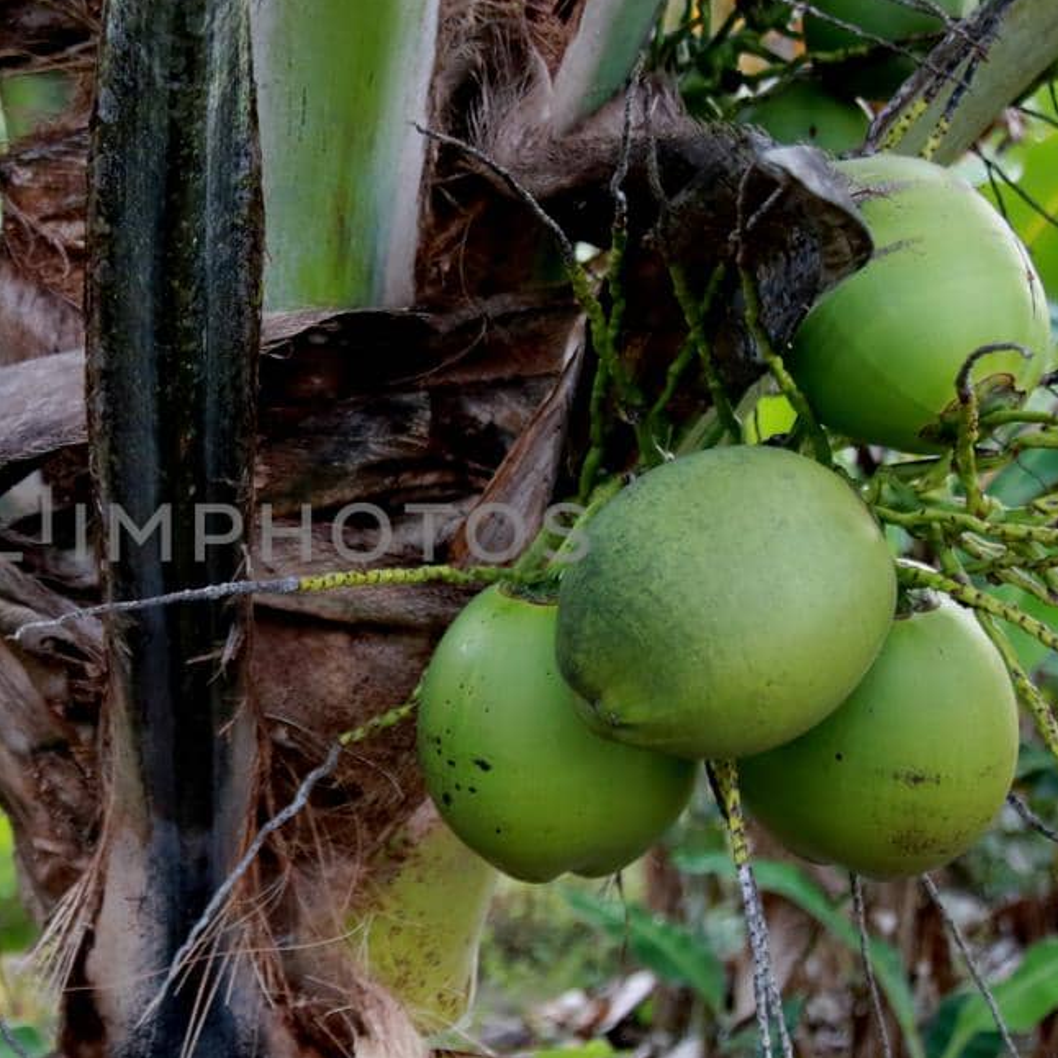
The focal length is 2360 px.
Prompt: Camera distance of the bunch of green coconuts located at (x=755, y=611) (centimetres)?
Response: roughly 114.6 cm

